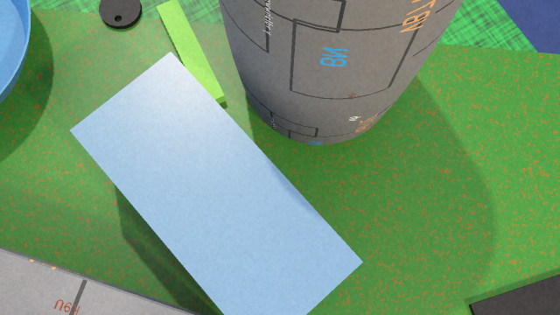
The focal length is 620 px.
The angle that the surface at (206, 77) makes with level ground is 0 degrees.
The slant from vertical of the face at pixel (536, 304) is 90 degrees.
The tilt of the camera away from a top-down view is 15 degrees.
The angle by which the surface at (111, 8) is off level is 0 degrees.
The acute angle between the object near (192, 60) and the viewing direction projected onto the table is 28 degrees.
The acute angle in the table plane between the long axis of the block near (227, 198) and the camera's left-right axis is 48 degrees.
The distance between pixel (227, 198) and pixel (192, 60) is 4.3 in.
